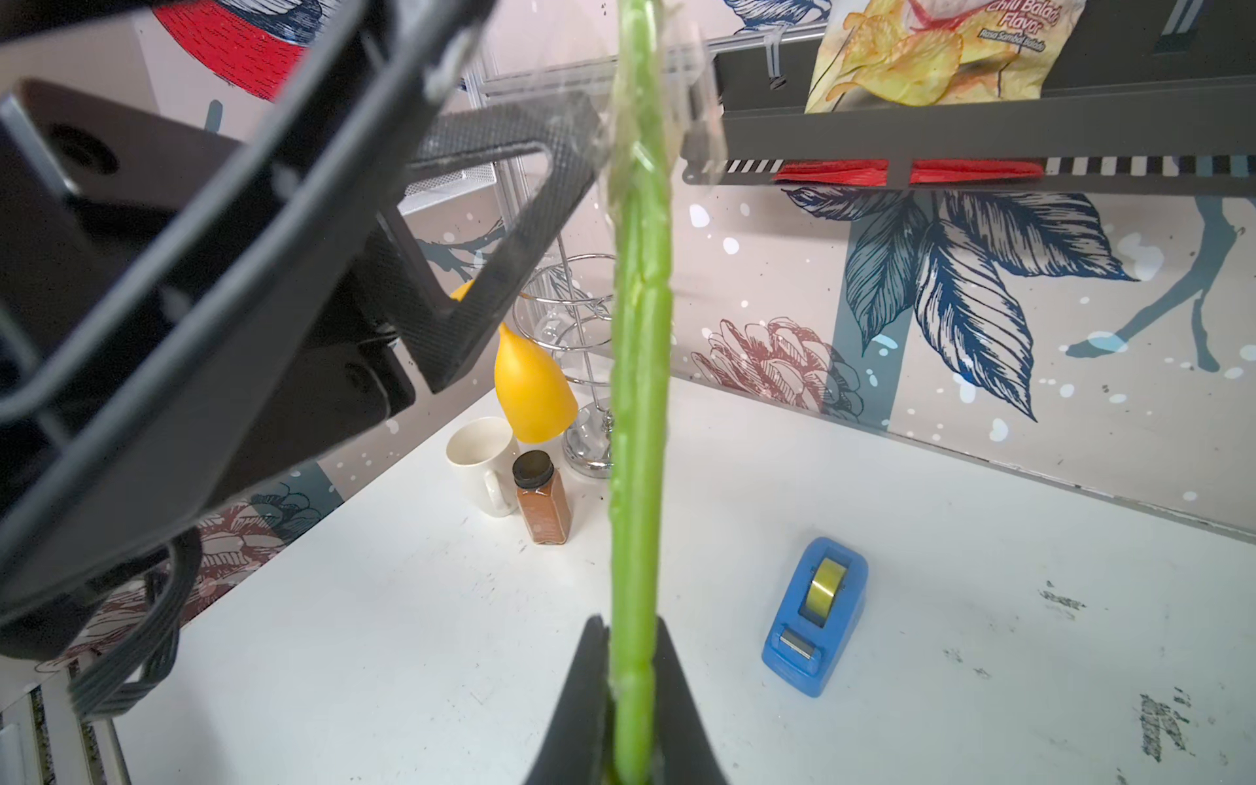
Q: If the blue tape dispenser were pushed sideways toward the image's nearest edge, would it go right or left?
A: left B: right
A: B
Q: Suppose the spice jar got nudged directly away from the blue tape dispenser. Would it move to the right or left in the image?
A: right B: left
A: B
